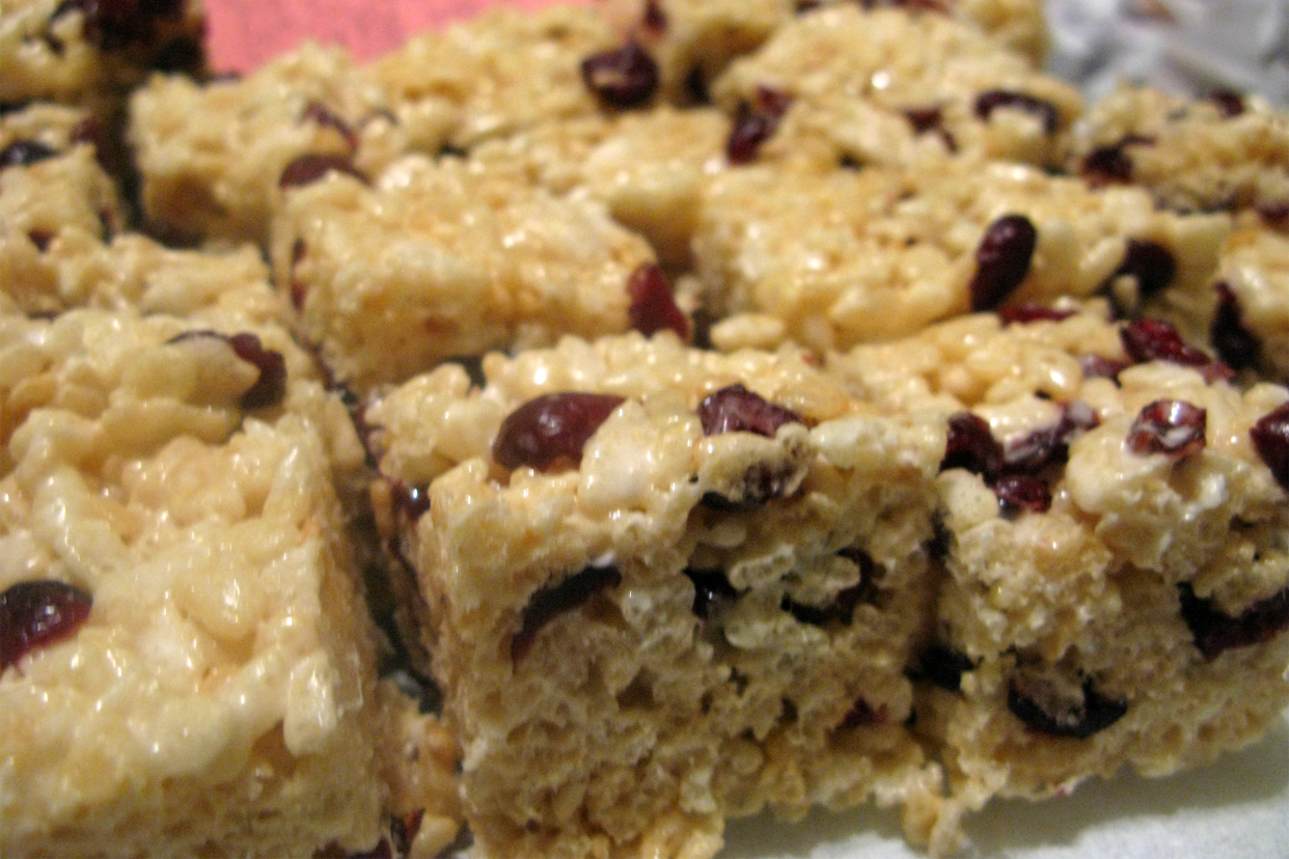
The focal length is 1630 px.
Operator: What's the depth of the red dried cranberry piece located at [550, 430] in this frame?
(A) 6.5 centimetres
(B) 13.9 centimetres
(C) 9.5 centimetres
Robot: B
Operator: Please report the distance between the lens and the square rice krispie bar located at [456, 268].
(A) 27.7 centimetres
(B) 8.9 centimetres
(C) 5.1 centimetres
(D) 15.7 centimetres
Robot: D
Operator: Checking: how far is the red dried cranberry piece located at [550, 430] from the square rice krispie bar located at [456, 268]?
(A) 12.7 centimetres
(B) 7.5 centimetres
(C) 2.6 centimetres
(D) 4.4 centimetres
Robot: C
Operator: How far away does the rice krispie treat located at [930, 247] sit from the point where this was shot?
(A) 17.2 centimetres
(B) 36.8 centimetres
Robot: A
Operator: how about the point at [514, 506], is it farther than 6 centimetres from the camera
(A) No
(B) Yes
Robot: B
Operator: What is the direct line distance between the point at [160, 702] and the rice krispie treat located at [930, 247]?
(A) 1.9 centimetres
(B) 9.1 centimetres
(C) 0.9 centimetres
(D) 4.2 centimetres
Robot: B
